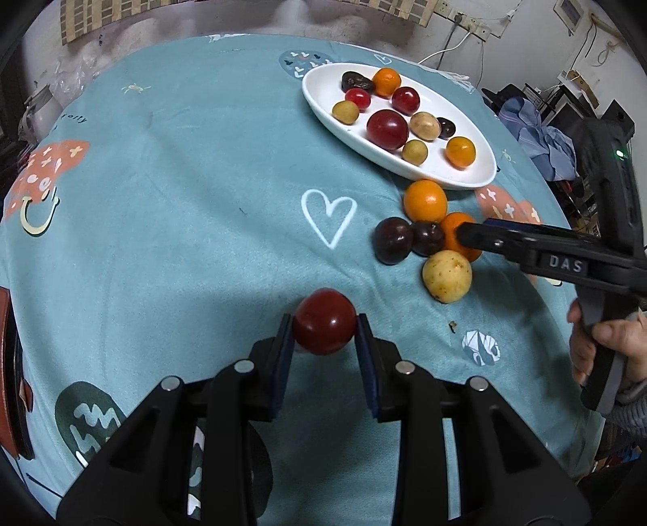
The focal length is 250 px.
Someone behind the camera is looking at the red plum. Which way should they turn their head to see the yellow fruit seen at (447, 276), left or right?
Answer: right
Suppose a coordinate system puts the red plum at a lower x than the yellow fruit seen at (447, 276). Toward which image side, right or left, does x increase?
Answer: right
